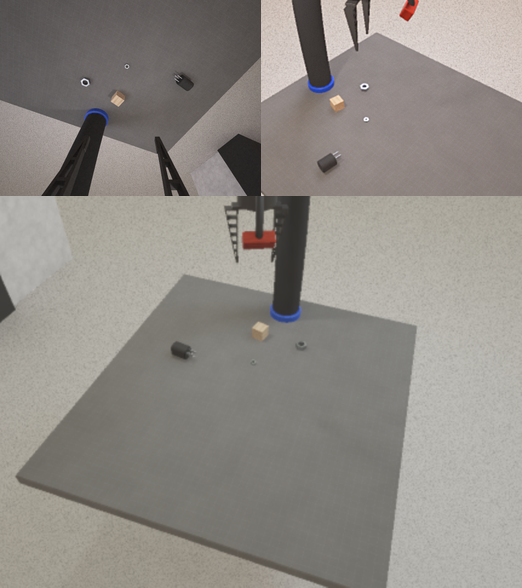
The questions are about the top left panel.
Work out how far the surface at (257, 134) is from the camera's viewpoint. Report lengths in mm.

1538 mm.

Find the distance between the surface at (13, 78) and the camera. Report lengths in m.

0.426 m.

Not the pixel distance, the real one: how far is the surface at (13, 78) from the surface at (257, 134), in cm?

226.7 cm.

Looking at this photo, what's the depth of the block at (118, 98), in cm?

41.9 cm.

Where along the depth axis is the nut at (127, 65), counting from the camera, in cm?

38.9 cm.

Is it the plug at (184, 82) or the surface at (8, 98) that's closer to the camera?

The plug at (184, 82).

